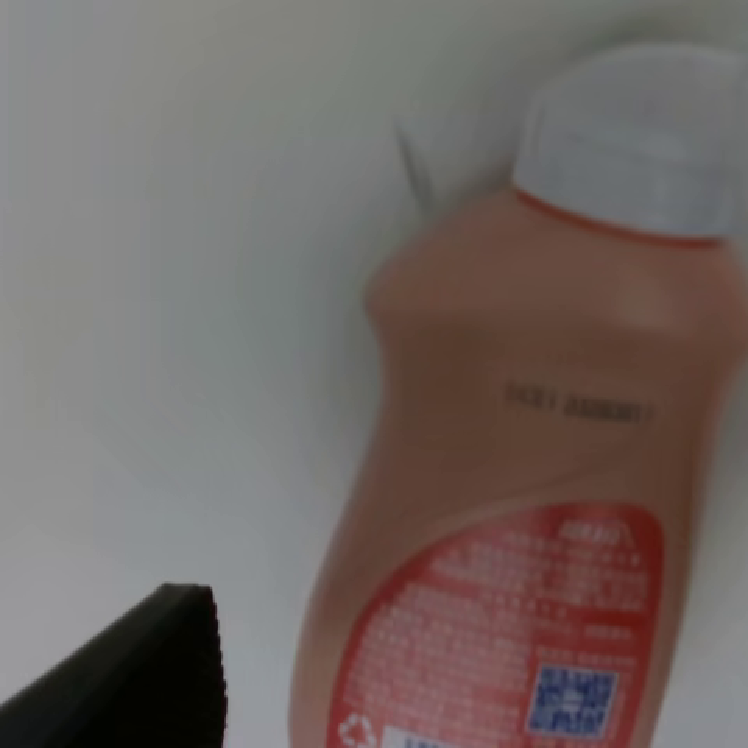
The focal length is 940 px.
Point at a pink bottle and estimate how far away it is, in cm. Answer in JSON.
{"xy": [566, 328], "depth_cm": 11.4}
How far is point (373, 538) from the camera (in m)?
0.132
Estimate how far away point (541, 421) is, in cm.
11.9
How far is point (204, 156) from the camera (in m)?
0.141
